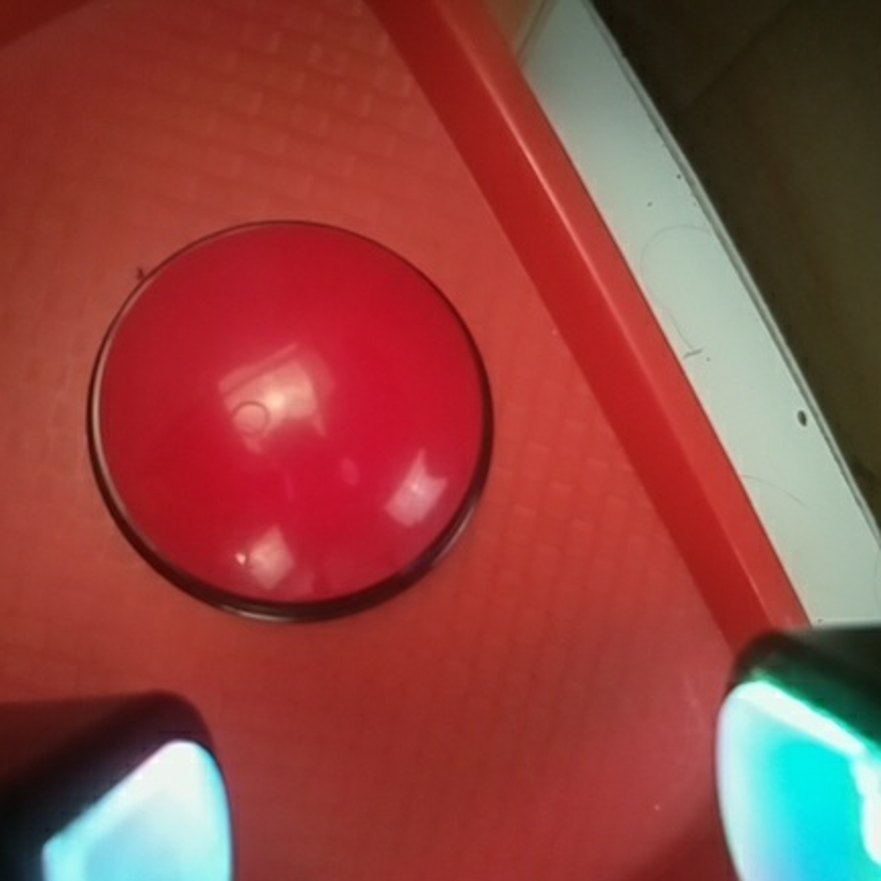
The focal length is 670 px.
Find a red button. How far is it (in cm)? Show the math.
Position in the image: (293, 425)
Endpoints: (90, 421), (490, 421)
Apparent size = 490 - 90 = 400 px
Actual size: about 7.3 cm
Distance = focal length * actual size / apparent size = 670 * 7.3 / 400 = 12.2 cm
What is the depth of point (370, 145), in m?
0.157
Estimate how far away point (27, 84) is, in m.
0.138
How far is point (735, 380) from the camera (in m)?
0.188
